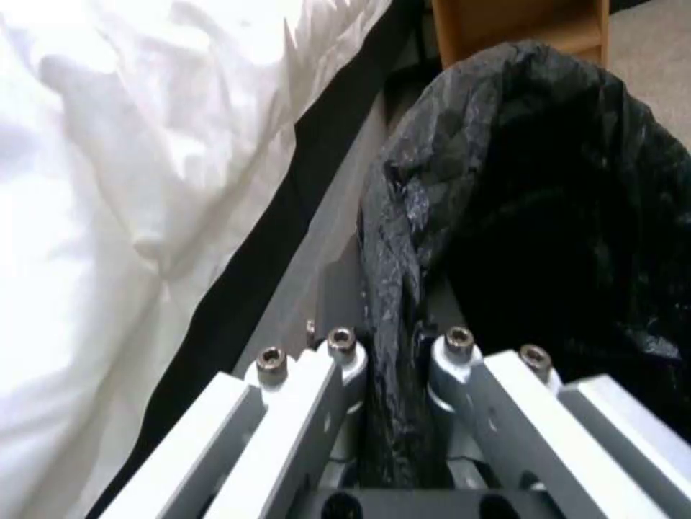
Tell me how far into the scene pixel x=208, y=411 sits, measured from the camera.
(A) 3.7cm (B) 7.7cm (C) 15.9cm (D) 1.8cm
B
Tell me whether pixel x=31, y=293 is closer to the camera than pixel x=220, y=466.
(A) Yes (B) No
B
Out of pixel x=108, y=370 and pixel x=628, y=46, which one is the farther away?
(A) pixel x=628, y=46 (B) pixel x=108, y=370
A
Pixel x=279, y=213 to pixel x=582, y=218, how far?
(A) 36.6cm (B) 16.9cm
A
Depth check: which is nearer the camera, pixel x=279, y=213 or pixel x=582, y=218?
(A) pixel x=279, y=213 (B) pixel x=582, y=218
B
